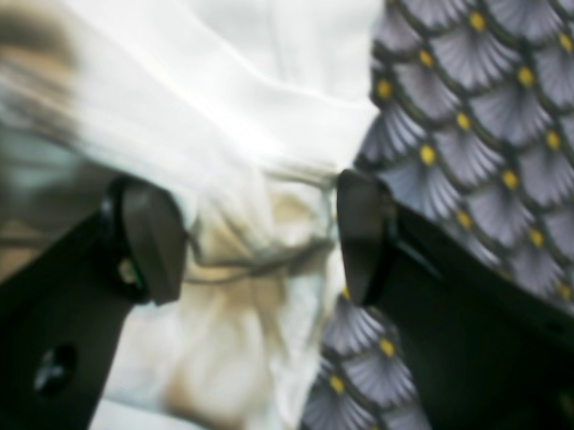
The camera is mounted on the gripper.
please estimate depth for the spot at (x=313, y=290)
Use a full sentence.
The range from the camera to the spot at (x=313, y=290) is 106 millimeters.
Is the spot at (x=439, y=318) nearer than 90 millimeters to the camera or not?
Yep
Guess how far the spot at (x=53, y=197) is from the lens. Tell me briefly.
The depth of the spot at (x=53, y=197) is 94 millimeters.
how much deeper in the frame is the spot at (x=527, y=161) than the spot at (x=152, y=53)
Use a full sentence.
Relative to the spot at (x=152, y=53), the spot at (x=527, y=161) is further back by 48 millimeters.
dist the spot at (x=218, y=252) to the spot at (x=152, y=53)? Use a full sentence.
The straight-line distance between the spot at (x=218, y=252) and the spot at (x=152, y=53) is 62 millimeters.
In this picture, how far from the camera is the spot at (x=186, y=122)? Tell me briefly.
The scene depth at the spot at (x=186, y=122) is 94 millimeters.
depth from camera for the spot at (x=218, y=252)
Use a full sentence.
Measured from the camera, the spot at (x=218, y=252) is 98 millimeters away.
In three-dimensional space, how far apart are the spot at (x=53, y=197) and the spot at (x=439, y=318)? Use a full sentence.
The spot at (x=53, y=197) and the spot at (x=439, y=318) are 108 millimeters apart.
